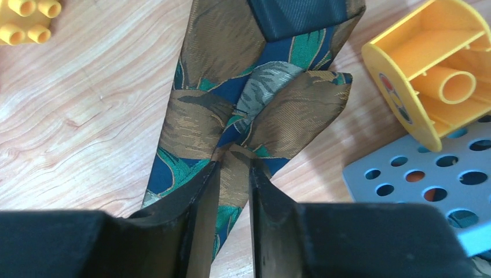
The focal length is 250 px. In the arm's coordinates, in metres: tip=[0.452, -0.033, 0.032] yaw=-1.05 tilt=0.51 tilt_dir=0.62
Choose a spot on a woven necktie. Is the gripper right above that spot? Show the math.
Woven necktie: pixel (258, 95)
Going straight down, the gripper lands at: (234, 162)
Error right in the picture ~ 0.015 m
Error up in the picture ~ 0.042 m
Picture right, in the arm's axes = (cos(yaw), sin(yaw)) = (cos(-1.05), sin(-1.05)) = (0.498, -0.867)
Picture up, in the arm's axes = (-sin(yaw), cos(yaw)) = (0.867, 0.498)
Move = error right * picture right + error up * picture up = 0.015 * (0.498, -0.867) + 0.042 * (0.867, 0.498) = (0.044, 0.008) m
Goal = tip + move = (0.452, -0.033) + (0.044, 0.008) = (0.496, -0.025) m
Distance to move = sqrt(0.044**2 + 0.008**2) = 0.045 m
Lined up (within 0.02 m)? 0.045 >= 0.02, so no
